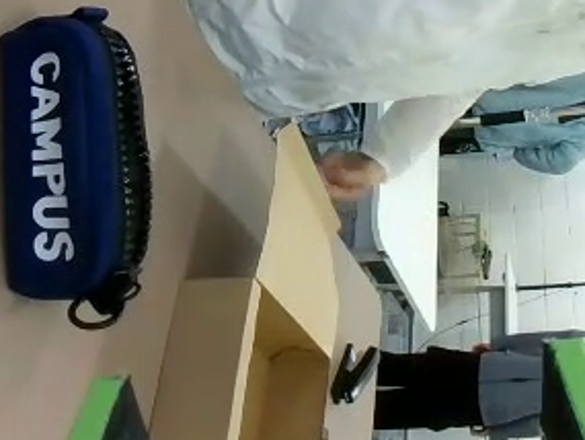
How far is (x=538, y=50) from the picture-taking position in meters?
0.918

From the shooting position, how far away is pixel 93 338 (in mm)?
617

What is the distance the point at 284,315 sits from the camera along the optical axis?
81.2 centimetres

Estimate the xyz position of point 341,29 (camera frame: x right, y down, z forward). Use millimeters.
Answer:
(60, -233, 893)

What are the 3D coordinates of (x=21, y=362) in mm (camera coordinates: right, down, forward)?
(-204, 109, 532)

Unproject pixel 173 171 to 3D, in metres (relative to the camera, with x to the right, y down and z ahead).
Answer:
(-0.123, -0.049, 0.761)

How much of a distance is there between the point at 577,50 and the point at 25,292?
0.742 m

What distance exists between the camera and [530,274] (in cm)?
448.4

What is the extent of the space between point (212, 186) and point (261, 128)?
163mm

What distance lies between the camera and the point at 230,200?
87.5 centimetres

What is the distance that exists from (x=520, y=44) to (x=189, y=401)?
59.8 centimetres

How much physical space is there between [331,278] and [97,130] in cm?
50.6

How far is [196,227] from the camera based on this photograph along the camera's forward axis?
797 mm

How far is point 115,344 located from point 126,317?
0.095 feet

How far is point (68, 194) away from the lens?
1.655 feet

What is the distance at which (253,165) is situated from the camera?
3.098 ft

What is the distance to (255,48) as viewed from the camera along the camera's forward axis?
3.135 feet

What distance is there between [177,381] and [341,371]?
0.551 meters
